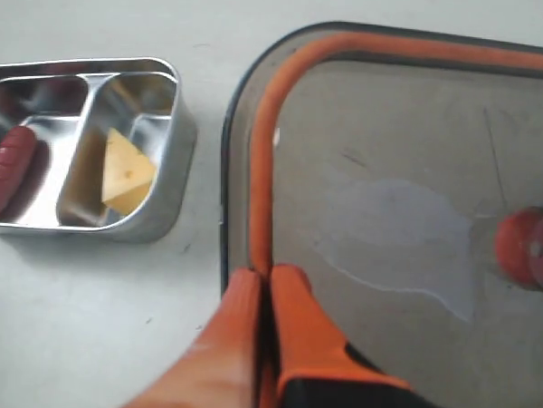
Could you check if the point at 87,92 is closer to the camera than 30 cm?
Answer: no
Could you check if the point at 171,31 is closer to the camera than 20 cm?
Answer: no
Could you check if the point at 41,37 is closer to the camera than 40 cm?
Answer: no
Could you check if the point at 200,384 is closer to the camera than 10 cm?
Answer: yes
